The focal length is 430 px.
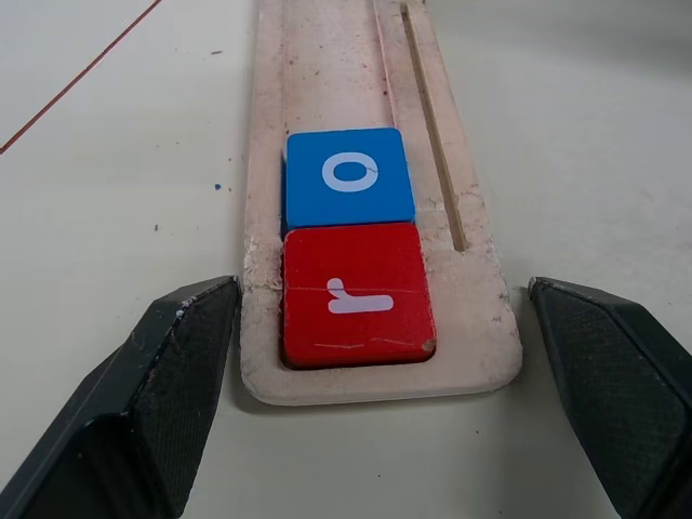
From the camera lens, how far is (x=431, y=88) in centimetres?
13.2

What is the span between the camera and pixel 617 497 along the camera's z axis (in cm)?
7.0

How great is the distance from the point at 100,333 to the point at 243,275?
0.124 ft

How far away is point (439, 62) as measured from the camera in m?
0.139

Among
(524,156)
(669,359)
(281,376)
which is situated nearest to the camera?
(669,359)

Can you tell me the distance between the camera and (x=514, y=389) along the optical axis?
3.64 inches

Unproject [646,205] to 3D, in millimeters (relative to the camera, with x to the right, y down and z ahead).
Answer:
(81, -15, 114)

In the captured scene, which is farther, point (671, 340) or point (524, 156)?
point (524, 156)

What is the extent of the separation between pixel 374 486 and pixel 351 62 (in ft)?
0.414

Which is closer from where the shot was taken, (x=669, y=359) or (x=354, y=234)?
(x=669, y=359)

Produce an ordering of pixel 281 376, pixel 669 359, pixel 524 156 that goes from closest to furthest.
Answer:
pixel 669 359 < pixel 281 376 < pixel 524 156

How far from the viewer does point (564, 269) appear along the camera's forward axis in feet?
0.348

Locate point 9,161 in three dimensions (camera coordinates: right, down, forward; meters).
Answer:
(-0.104, -0.031, 0.130)

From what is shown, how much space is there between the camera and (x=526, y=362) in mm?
95

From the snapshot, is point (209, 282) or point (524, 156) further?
point (524, 156)

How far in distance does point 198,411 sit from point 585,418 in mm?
70

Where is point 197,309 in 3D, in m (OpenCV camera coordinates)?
(-0.027, 0.009, 0.077)

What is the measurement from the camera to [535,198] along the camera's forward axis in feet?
0.381

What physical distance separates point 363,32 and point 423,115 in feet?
0.156

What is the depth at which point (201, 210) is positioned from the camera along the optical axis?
119mm

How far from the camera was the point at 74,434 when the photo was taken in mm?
54

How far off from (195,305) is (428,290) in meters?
0.050

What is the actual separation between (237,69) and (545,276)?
0.123m
